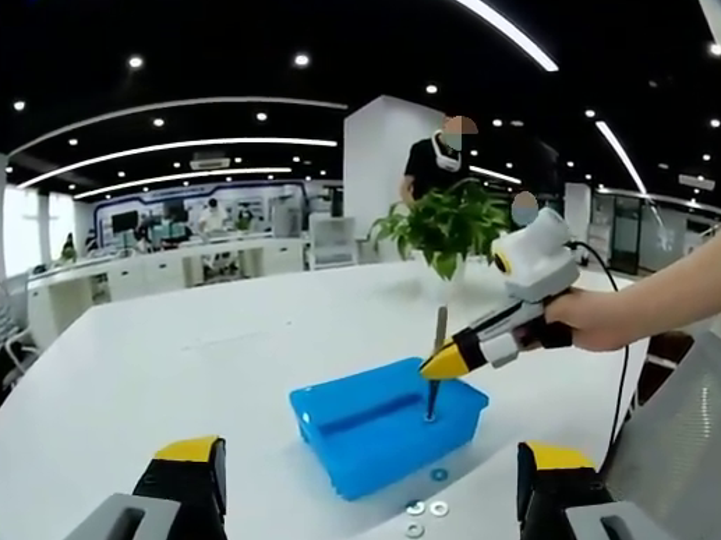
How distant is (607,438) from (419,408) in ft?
0.800

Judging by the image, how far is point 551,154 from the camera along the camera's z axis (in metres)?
1.527

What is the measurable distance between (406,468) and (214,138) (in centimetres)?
507.2

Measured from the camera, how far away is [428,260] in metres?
0.780

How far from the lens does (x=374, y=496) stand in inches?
7.68

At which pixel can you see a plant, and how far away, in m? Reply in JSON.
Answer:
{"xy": [449, 223], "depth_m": 0.696}

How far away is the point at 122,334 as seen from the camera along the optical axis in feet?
1.737

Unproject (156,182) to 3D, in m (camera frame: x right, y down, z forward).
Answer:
(-3.744, -1.720, 4.314)

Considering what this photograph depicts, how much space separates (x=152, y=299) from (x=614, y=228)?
594.1 centimetres

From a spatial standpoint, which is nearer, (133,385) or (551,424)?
(551,424)

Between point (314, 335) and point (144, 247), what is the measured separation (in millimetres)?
5201

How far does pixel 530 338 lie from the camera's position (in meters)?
0.238

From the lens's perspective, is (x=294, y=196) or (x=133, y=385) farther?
(x=294, y=196)

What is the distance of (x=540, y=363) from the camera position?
15.99 inches

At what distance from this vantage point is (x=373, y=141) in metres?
3.225

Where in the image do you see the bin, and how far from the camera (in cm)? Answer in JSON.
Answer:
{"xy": [385, 420], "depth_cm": 29.7}

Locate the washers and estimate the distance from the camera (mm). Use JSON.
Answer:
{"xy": [417, 510], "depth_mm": 176}

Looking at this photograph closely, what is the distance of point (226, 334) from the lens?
1.816 ft

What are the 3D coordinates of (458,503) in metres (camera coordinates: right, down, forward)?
(0.080, 0.193, 0.179)
